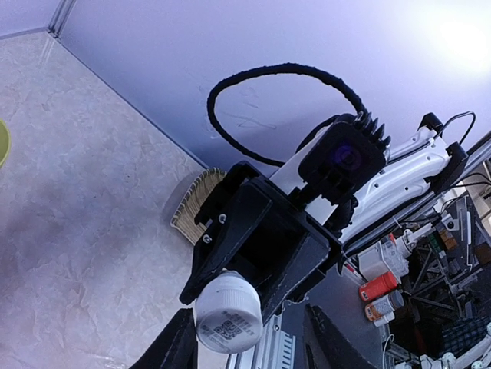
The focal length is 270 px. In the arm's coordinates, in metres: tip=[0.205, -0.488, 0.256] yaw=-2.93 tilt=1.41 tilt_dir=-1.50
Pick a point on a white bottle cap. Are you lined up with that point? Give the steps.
White bottle cap: pixel (227, 307)
Going straight down, the gripper lands at: (234, 326)
Offset right in the image ≈ -0.006 m
Offset up in the image ≈ 0.006 m
Image right, in the arm's axes = (cos(yaw), sin(yaw)) = (cos(-2.93), sin(-2.93)) = (-0.978, -0.210)
Image up, in the arm's axes = (-sin(yaw), cos(yaw)) = (0.210, -0.978)
Move = offset right * image right + offset up * image up = -0.006 * (-0.978, -0.210) + 0.006 * (0.210, -0.978) = (0.007, -0.005) m
New position = tip + move = (0.205, -0.488) + (0.007, -0.005) = (0.212, -0.493) m
Length of the move = sqrt(0.007^2 + (-0.005)^2) = 0.009 m
Lined up (within 0.02 m)? 0.009 < 0.02, so yes
